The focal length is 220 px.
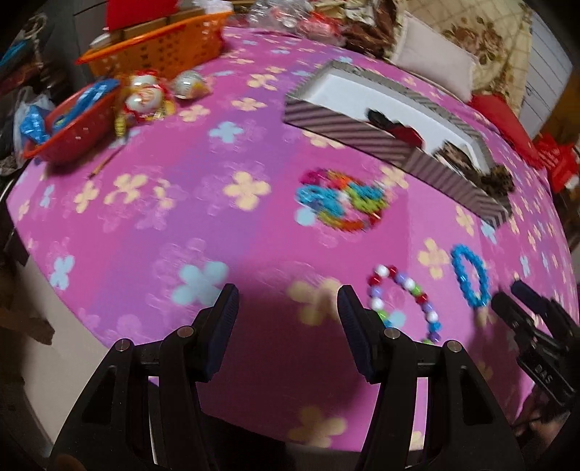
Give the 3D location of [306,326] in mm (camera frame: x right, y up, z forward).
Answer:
(13, -58, 138)

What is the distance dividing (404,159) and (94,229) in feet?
1.057

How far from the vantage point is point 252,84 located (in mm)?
280

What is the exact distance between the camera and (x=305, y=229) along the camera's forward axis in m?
0.173

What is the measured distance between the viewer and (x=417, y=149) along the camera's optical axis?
190 millimetres

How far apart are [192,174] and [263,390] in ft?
0.611

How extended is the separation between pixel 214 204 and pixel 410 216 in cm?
18.1

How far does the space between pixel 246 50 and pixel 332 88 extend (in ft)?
0.893

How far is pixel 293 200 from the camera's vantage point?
185mm

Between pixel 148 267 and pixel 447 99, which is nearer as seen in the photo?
pixel 148 267

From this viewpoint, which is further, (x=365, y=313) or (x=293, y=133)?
(x=293, y=133)

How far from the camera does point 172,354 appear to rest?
0.063 m

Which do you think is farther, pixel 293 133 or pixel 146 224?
pixel 293 133

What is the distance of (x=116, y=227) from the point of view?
154 millimetres

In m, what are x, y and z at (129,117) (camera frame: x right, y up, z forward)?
(-0.201, 0.153, 0.203)

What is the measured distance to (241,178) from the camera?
0.191 m

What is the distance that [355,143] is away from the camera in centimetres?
22.4
